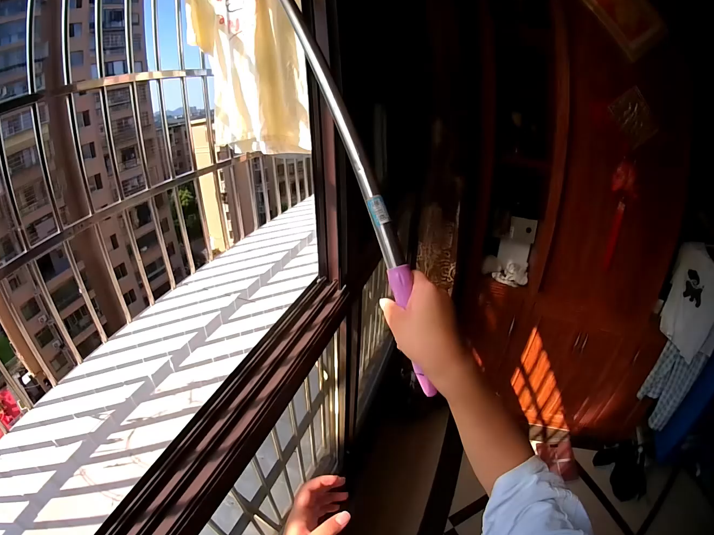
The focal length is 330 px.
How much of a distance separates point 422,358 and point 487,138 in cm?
107.8

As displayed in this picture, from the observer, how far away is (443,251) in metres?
1.235

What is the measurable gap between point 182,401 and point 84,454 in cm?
25.6

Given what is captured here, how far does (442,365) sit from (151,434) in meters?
0.568

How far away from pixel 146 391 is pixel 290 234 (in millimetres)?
897

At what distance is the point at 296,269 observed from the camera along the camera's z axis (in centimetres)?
110.8

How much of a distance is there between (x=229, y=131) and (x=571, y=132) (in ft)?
3.878

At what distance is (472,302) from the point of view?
1415 millimetres

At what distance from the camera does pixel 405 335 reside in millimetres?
304

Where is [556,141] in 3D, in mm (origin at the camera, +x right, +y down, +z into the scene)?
(767, -493, 1027)

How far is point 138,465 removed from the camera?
42.4cm

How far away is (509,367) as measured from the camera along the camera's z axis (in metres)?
1.529

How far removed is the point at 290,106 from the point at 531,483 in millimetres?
864

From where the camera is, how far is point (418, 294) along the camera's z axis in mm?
321

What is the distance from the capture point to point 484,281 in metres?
1.401

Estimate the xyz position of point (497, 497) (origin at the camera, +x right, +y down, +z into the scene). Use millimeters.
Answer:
(163, 238, 270)

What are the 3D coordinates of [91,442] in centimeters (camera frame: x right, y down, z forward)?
(-52.8, 34.3, 43.7)

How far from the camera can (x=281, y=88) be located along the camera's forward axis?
2.395 feet
